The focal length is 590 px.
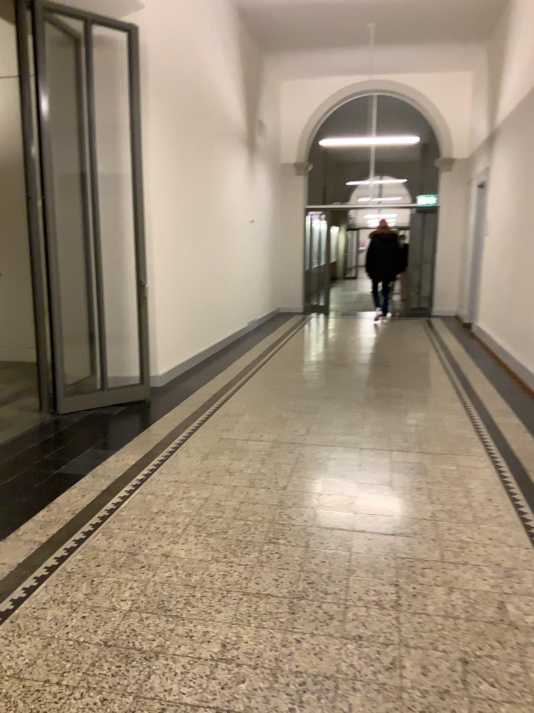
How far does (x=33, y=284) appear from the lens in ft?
15.1

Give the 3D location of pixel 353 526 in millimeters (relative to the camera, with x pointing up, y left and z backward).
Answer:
(-870, -428, -2902)

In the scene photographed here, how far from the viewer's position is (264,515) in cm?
303

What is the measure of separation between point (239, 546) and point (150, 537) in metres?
0.43

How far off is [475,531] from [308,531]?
803 mm

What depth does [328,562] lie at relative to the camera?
258 centimetres

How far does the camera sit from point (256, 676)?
189cm

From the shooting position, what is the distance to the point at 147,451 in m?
3.93

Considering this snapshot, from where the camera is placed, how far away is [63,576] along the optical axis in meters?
2.45

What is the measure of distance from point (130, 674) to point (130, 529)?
1004 millimetres

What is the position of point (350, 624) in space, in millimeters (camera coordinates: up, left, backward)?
(-1003, -309, -2160)

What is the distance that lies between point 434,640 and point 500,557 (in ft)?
2.35

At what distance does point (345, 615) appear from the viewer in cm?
221

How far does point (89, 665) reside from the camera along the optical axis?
1.94 m

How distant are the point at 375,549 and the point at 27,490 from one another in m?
1.92

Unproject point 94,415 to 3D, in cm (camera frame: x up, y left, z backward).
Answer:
(-53, 137, -475)

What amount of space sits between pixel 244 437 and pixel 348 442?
0.73 metres

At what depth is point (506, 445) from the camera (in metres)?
4.06
